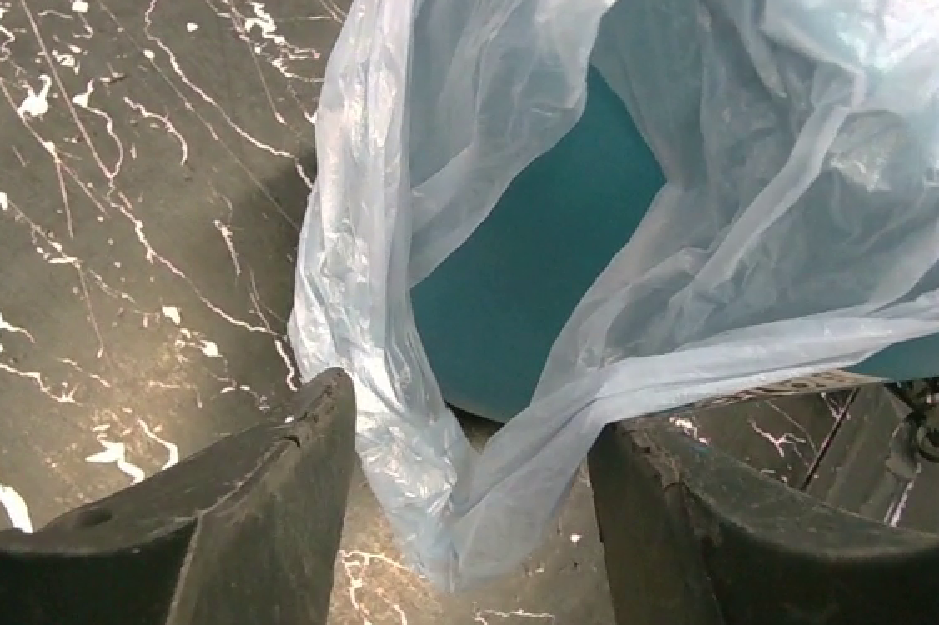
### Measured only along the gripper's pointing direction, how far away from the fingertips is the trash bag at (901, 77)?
7 millimetres

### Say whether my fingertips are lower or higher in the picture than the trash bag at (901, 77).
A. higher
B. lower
B

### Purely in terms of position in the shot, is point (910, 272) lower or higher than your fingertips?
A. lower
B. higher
B

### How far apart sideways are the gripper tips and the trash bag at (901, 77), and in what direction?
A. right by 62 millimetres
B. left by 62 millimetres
A

